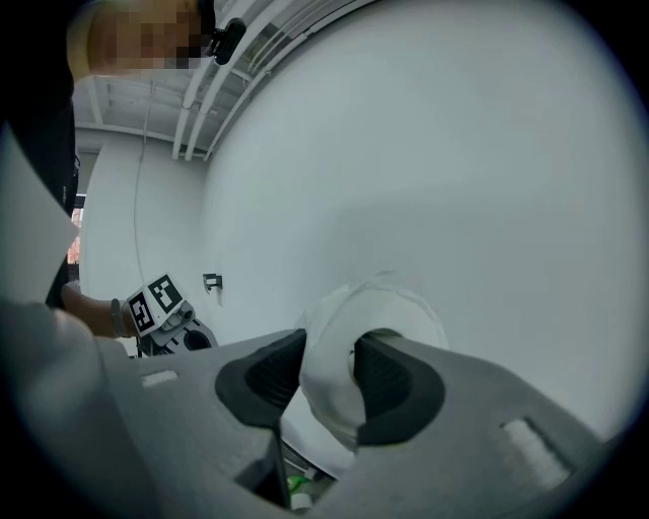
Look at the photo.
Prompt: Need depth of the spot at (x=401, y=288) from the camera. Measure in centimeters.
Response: 28 centimeters

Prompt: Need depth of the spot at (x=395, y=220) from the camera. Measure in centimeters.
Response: 29 centimeters

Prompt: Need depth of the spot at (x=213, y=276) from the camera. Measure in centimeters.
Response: 93 centimeters

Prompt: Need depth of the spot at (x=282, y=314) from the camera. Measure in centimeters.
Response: 50 centimeters

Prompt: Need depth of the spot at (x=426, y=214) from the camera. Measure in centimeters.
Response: 25 centimeters

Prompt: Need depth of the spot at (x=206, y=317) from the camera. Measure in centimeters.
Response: 133 centimeters

